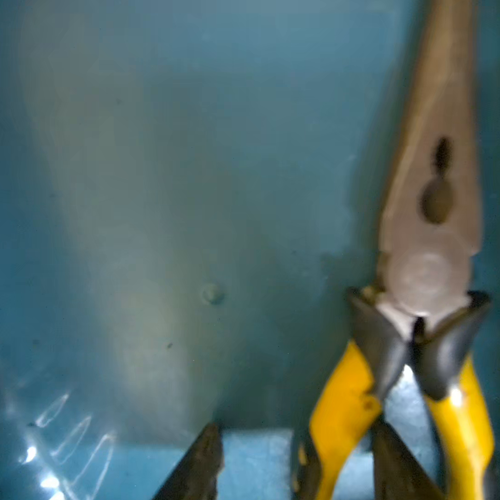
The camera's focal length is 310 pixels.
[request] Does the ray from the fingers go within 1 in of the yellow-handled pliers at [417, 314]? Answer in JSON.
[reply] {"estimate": false}
